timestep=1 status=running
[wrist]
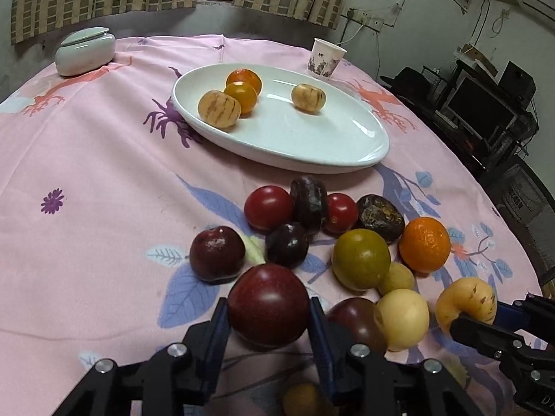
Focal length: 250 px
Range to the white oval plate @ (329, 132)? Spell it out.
eleven inches
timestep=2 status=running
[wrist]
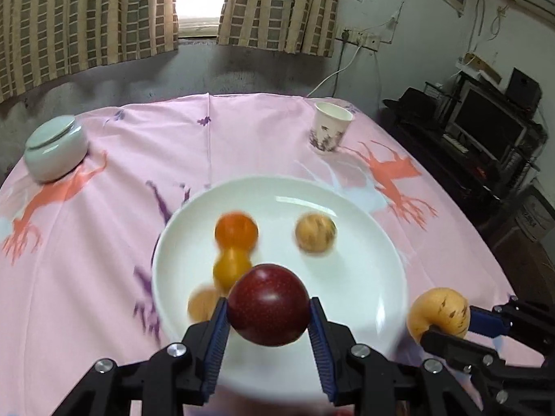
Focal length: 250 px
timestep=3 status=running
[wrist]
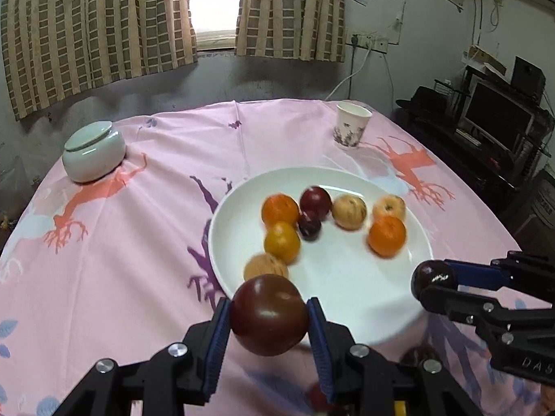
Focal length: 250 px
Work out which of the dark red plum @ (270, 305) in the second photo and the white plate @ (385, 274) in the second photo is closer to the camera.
the dark red plum
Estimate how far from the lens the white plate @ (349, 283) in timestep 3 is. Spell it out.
ten inches
